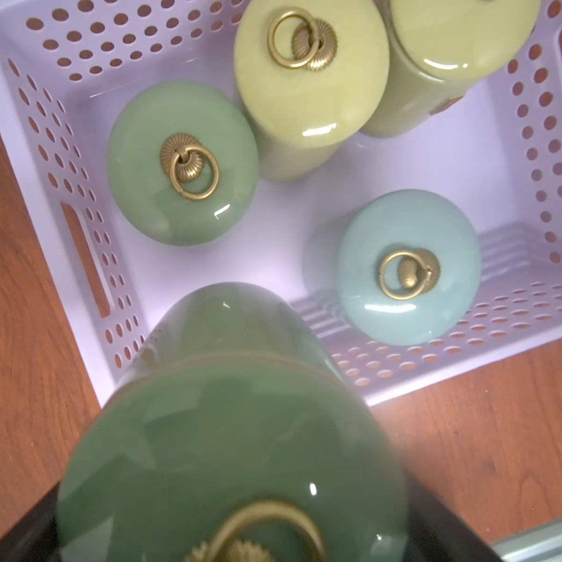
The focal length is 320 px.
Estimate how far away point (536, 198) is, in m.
0.25
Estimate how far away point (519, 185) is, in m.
0.25
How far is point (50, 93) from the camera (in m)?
0.21
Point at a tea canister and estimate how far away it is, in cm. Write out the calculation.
Position in the image: (182, 157)
Edges: (107, 162), (257, 162)
Span in the image = 257 − 107 = 150 px
Actual span ≈ 7.9 cm
Depth = focal length × actual span ÷ span in the image = 320 × 7.9 ÷ 150 = 16.9 cm
